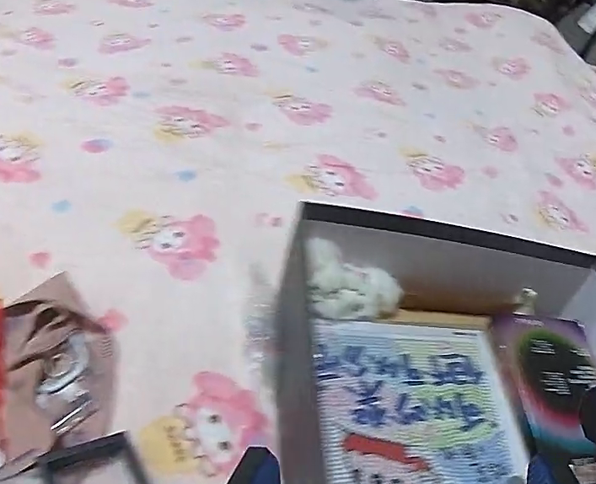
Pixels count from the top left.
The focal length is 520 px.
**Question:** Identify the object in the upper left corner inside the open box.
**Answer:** It is a fluffy white item that looks like a small plush.

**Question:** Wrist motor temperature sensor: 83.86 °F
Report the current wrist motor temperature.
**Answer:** 83.86 °F

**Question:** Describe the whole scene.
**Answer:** An open box with a dark rim sits on a pale pink cloth printed with pink cartoon characters. Inside it are a fluffy white item, a flat item with blue handwritten-style lettering, and a dark item with a colorful gradient. A brownish item with something shiny on it lies at the left edge.

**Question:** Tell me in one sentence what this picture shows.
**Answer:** The picture shows an open box holding a few items on a pink cartoon-patterned cloth, with some other things to its left.

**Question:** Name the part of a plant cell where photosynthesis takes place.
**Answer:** The chloroplast

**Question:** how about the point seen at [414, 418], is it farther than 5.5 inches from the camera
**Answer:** Yes

